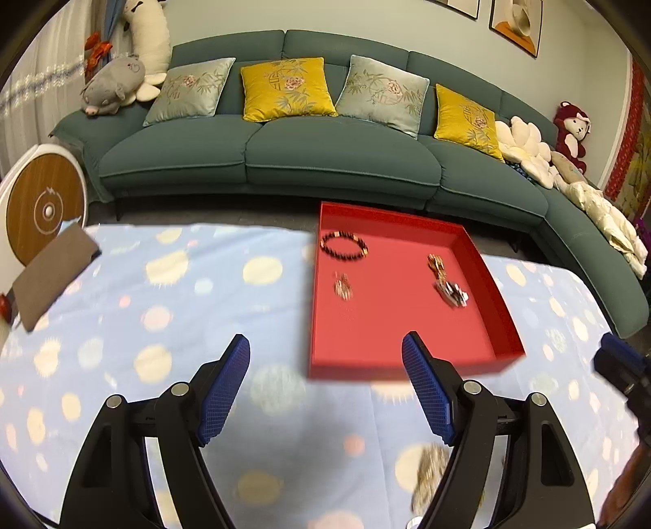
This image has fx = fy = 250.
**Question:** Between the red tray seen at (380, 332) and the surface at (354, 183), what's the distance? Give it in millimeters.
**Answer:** approx. 664 millimetres

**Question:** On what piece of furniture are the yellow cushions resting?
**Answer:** The yellow cushions are resting on the green sofa.

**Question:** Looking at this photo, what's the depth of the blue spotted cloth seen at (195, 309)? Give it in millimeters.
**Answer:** approx. 262 millimetres

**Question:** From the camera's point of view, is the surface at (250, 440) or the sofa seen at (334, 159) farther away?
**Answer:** the sofa seen at (334, 159)

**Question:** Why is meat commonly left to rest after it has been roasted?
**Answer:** Resting helps the meat retain its juices when it is carved.

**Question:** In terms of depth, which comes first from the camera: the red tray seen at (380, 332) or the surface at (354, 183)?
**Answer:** the red tray seen at (380, 332)

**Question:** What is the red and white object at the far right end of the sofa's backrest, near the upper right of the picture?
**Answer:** It is a plush toy.

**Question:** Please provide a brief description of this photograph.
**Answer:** Two black grippers with blue pads extend over a table covered with a spotted cloth, on which a red tray holds a few small accessories, with a green sofa bearing cushions and plush toys in the background.

